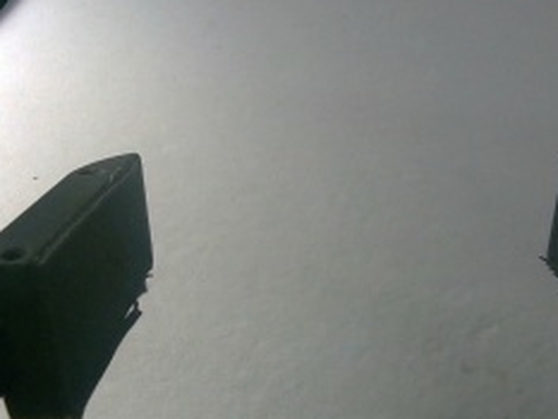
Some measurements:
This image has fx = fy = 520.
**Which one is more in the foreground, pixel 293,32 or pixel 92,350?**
pixel 92,350

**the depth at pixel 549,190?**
approximately 14.7 cm

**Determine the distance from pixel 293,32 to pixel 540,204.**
approximately 10.5 cm

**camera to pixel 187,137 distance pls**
approximately 16.8 cm

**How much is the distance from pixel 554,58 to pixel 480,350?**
approximately 10.9 cm

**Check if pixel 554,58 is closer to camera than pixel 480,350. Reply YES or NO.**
NO

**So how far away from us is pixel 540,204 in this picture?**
approximately 14.5 cm

